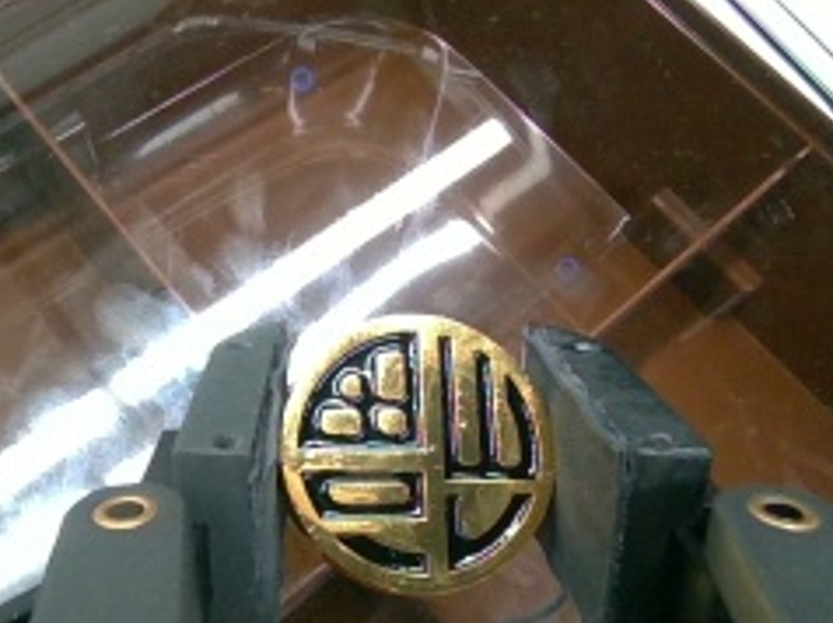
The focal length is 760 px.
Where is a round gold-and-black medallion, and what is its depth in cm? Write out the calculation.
Pixel: (414, 449)
Opposite edges: (320, 358), (513, 551)
Size in pixels = √((513 - 320)² + (551 - 358)²) = 273 px
Real size ≈ 3.2 cm
Distance from the camera = focal length × real size / size in pixels = 760 × 3.2 / 273 = 8.9 cm
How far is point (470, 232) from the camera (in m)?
0.204
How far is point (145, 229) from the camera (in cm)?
19.5
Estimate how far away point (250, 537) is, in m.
0.076
